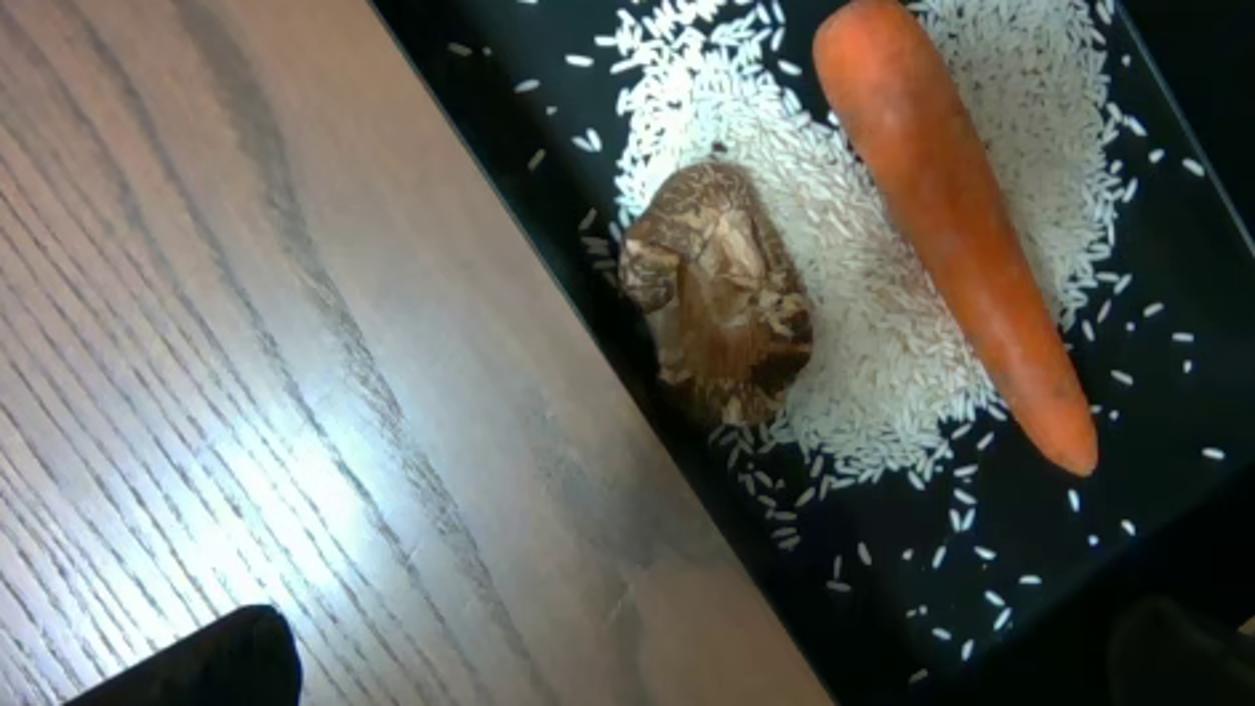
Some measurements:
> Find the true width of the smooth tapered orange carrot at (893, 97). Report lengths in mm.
About 23 mm.
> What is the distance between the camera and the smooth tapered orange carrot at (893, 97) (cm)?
Depth: 21.0 cm.
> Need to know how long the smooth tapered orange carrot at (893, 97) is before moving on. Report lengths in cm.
That's around 13.7 cm.
